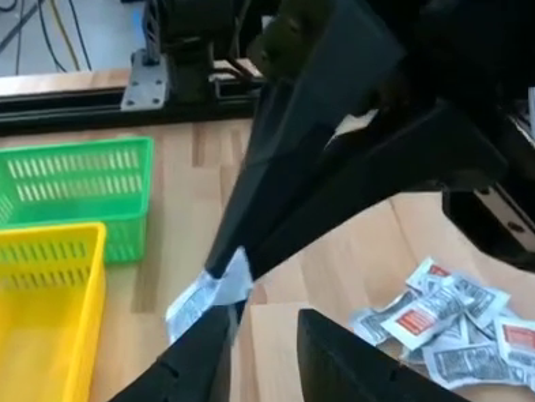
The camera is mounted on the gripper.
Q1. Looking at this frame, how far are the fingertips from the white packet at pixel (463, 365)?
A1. ~8.5 inches.

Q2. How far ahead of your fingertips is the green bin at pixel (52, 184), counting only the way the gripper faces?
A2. ~12.2 inches.

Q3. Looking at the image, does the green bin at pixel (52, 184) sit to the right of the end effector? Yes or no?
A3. No.

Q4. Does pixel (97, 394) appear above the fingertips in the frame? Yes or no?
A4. No.

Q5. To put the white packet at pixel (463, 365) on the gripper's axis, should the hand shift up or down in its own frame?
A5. Down.

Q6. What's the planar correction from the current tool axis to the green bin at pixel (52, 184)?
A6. Left by 6.9 inches; down by 1.1 inches.

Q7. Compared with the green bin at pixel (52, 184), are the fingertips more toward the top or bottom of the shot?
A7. Bottom.

